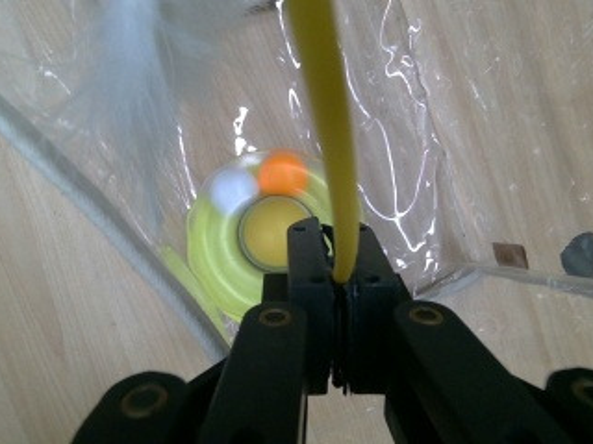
Camera distance of the spot at pixel (417, 184)?
11.8 in
Looking at this photo, what's the depth of the spot at pixel (373, 47)?
11.5 in
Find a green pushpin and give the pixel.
no green pushpin visible
